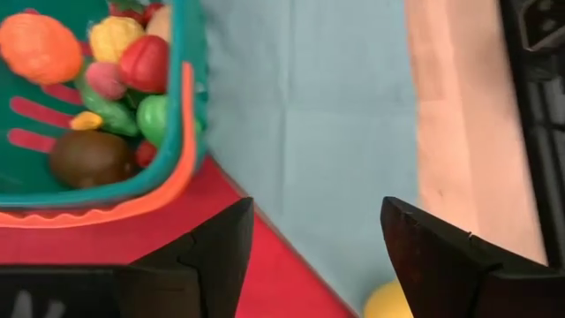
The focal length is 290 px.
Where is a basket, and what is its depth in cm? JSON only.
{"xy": [38, 186], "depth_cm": 20.4}
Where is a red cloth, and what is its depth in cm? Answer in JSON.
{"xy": [285, 292], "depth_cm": 22.2}
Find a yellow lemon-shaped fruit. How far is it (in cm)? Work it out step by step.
Position in the image: (116, 32)
Endpoints: (94, 56), (130, 18)
Span in pixels = √((130 - 94)² + (56 - 18)²) = 52 px
Physical span ≈ 4.5 cm
Depth = focal length · physical span / span in pixels = 290 · 4.5 / 52 = 25.1 cm
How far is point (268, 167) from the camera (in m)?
0.247
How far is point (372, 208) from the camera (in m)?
0.236
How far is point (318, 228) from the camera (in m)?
0.234
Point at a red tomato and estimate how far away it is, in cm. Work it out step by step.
Position in the image: (144, 61)
Endpoints: (142, 90), (145, 35)
Span in pixels = √((145 - 142)² + (90 - 35)²) = 55 px
Physical span ≈ 4.4 cm
Depth = focal length · physical span / span in pixels = 290 · 4.4 / 55 = 23.2 cm
